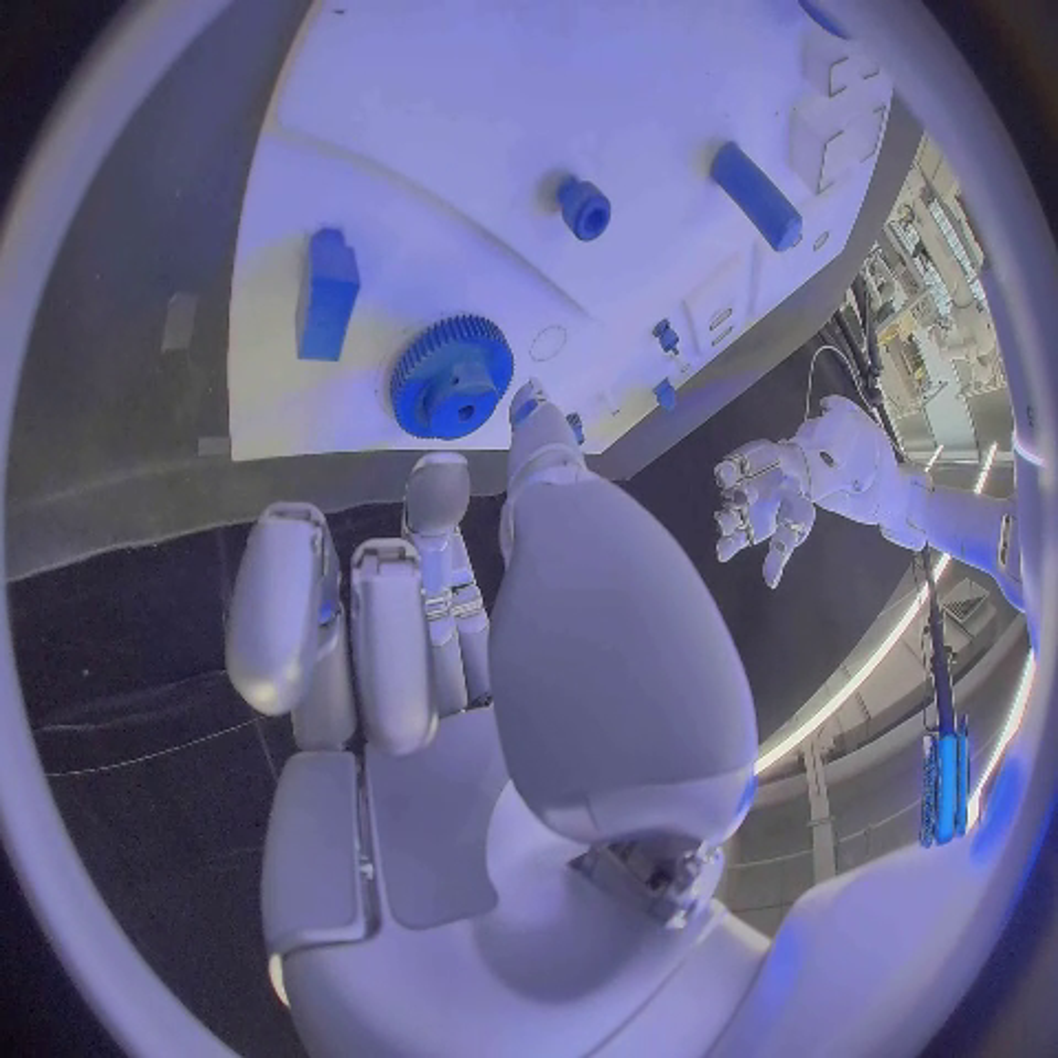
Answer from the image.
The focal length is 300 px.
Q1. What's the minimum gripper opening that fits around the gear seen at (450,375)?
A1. 2.2 inches

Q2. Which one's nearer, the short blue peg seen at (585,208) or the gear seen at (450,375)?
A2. the short blue peg

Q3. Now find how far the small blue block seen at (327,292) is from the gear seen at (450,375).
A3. 2.6 inches

